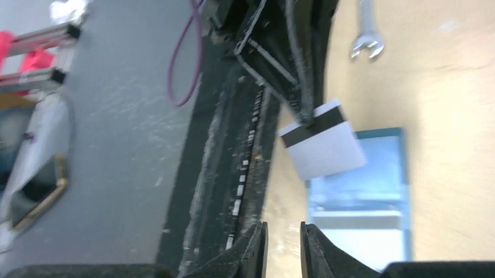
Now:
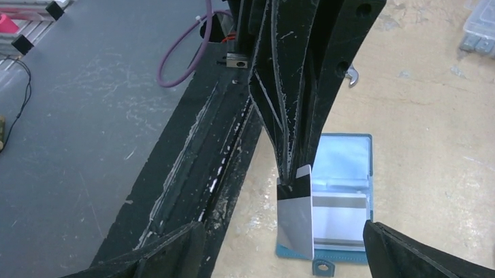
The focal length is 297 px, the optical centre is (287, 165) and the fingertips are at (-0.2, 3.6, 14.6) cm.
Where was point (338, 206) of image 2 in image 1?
[367, 227]
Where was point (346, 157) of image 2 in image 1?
[371, 164]
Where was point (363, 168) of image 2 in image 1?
[394, 178]
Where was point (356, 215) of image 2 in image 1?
[389, 237]
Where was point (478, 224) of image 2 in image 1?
out of view
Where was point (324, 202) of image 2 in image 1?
[350, 224]
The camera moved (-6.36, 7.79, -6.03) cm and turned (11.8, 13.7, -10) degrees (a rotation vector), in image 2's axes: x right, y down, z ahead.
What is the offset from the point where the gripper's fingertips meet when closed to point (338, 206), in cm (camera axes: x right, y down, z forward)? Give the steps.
Match in image 1: (367, 227)
Lens distortion: small
Without the rotation = (367, 227) rotated by (-11.8, -13.7, 10) degrees = (279, 299)
Parallax in y = 299 - 206 = 93 px
Pixels from centre = 299 - 165 = 134 px
Depth = (focal length * move down - pixels from centre * move ahead) / parallax = (297 * 7.79 - 134 * (-6.03)) / 93 = (2313.63 - (-808.02)) / 93 = 3121.65 / 93 = 33.6 cm
Right of the camera = (x - centre x) * depth / focal length = (338 - 287) * 33.6 / 297 = 5.8 cm
Down from the camera = (y - centre y) * depth / focal length = (206 - 165) * 33.6 / 297 = 4.6 cm
Offset = (right, down, depth) - fingertips = (5.8, 4.6, 33.6) - (-0.2, 3.6, 14.6) = (6.0, 1.0, 19.0) cm
Between the fingers? no
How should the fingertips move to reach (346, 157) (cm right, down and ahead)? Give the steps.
Match in image 1: (371, 164)
Lens distortion: small
Without the rotation = (371, 164) rotated by (-11.8, -13.7, 10) degrees = (293, 233)
Parallax in y = 233 - 157 = 76 px
Pixels from centre = 233 - 165 = 68 px
Depth = (focal length * move down - pixels from centre * move ahead) / parallax = (297 * 7.79 - 68 * (-6.03)) / 76 = (2313.63 - (-410.04)) / 76 = 2723.67 / 76 = 35.8 cm
Right of the camera = (x - centre x) * depth / focal length = (346 - 287) * 35.8 / 297 = 7.1 cm
Down from the camera = (y - centre y) * depth / focal length = (157 - 165) * 35.8 / 297 = -1.0 cm
Offset = (right, down, depth) - fingertips = (7.1, -1.0, 35.8) - (-0.2, 3.6, 14.6) = (7.3, -4.6, 21.2) cm
Between the fingers? no
